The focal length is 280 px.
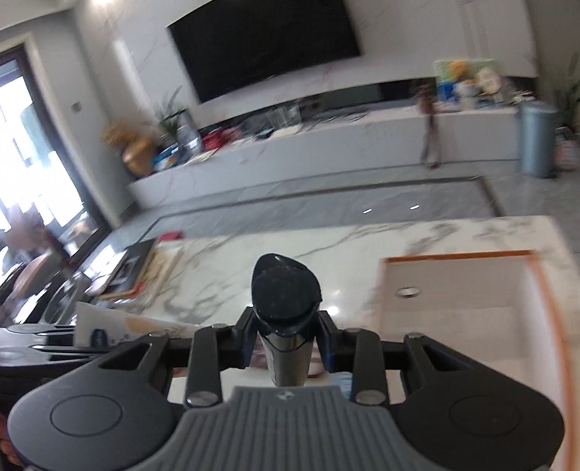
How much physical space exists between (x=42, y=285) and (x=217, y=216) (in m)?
1.284

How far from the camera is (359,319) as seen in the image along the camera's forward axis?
42.2 centimetres

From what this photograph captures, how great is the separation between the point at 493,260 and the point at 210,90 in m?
1.974

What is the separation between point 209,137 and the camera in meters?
2.051

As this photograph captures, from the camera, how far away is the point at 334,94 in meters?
1.705

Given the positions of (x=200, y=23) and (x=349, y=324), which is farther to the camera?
(x=200, y=23)

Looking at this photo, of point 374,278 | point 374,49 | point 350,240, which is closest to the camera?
point 374,278

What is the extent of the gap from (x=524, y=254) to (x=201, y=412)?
0.394 meters

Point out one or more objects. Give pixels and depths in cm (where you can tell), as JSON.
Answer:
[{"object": "white tube", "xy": [113, 327]}, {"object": "black cap", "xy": [285, 293], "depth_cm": 11.1}]

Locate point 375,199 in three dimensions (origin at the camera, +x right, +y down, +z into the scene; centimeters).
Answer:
(43.3, -18.4, 140.1)

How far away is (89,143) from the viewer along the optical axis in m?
2.071

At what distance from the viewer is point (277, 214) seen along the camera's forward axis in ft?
5.169

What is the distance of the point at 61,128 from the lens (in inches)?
71.18

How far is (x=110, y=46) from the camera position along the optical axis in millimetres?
1756

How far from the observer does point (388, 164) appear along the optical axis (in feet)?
5.318

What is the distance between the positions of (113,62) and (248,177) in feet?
5.720

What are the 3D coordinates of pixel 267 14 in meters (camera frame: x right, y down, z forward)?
(-0.129, -1.324, 1.331)

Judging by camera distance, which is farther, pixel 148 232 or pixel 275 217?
pixel 148 232
